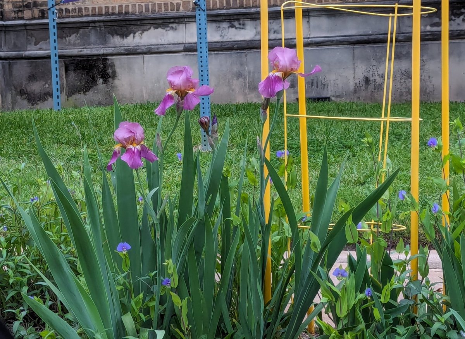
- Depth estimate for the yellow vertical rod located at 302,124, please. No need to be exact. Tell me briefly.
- Looks like 2.6 meters.
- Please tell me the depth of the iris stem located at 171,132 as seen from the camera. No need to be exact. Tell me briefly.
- 2.1 meters, roughly.
